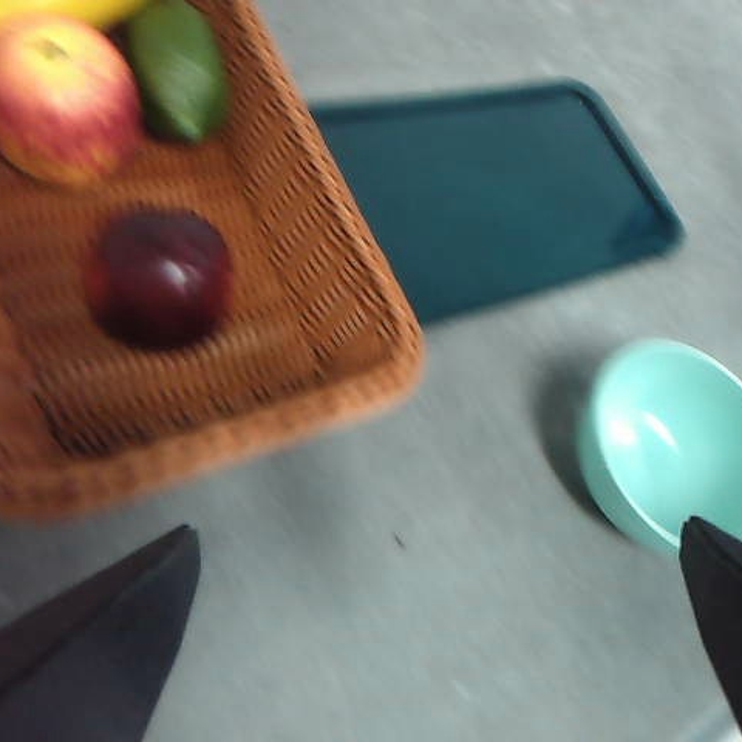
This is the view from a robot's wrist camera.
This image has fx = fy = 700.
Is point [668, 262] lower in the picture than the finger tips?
No
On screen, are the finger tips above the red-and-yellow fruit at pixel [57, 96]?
No
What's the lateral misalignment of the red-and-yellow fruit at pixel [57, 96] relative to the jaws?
17.1 centimeters to the left
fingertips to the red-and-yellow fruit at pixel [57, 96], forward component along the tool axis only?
Approx. 22.9 centimeters
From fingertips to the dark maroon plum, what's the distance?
Approx. 22.6 centimeters
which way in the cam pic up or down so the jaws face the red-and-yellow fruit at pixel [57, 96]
Up
